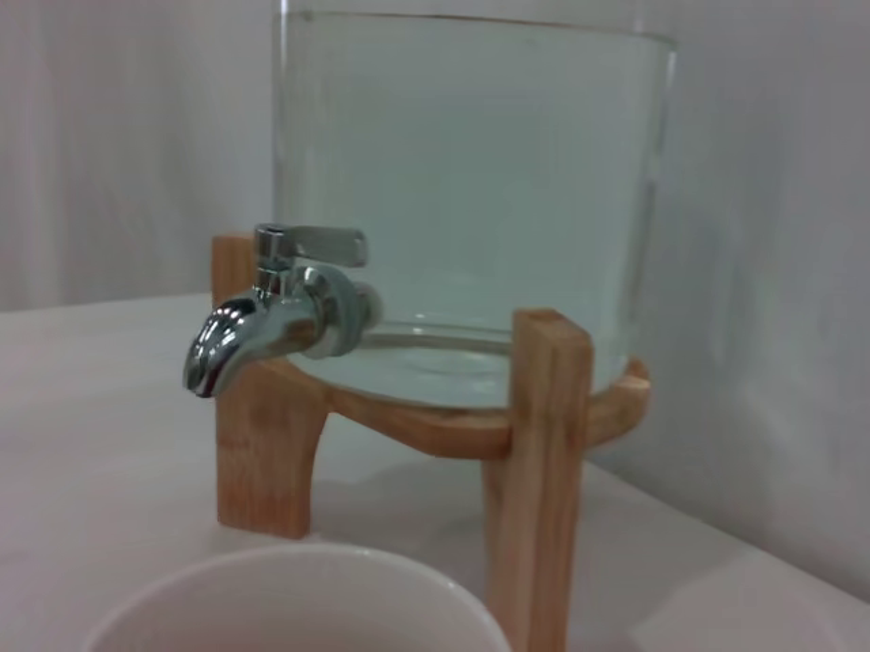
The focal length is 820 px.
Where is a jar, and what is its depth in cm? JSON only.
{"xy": [481, 135], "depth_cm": 26.9}
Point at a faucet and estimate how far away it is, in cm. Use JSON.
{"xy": [306, 309], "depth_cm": 27.8}
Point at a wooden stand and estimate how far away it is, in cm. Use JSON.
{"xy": [530, 444], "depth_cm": 26.7}
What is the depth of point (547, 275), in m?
0.288
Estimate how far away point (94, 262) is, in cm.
109.3
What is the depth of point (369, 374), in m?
0.305
